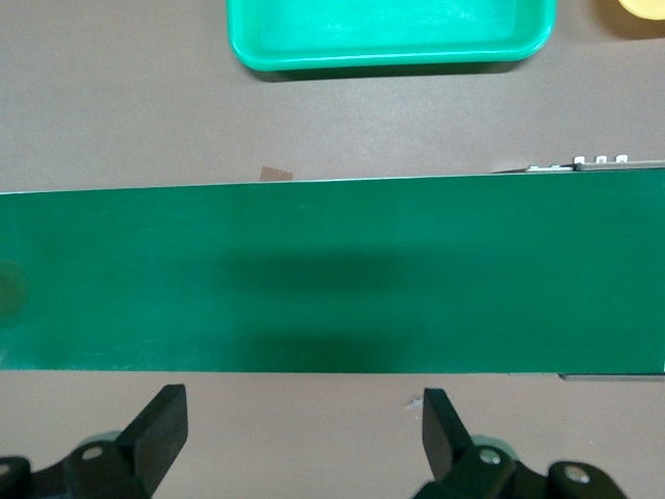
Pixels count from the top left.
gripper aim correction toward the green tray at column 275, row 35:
left by 4 cm, then up by 22 cm
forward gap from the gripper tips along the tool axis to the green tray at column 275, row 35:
21 cm
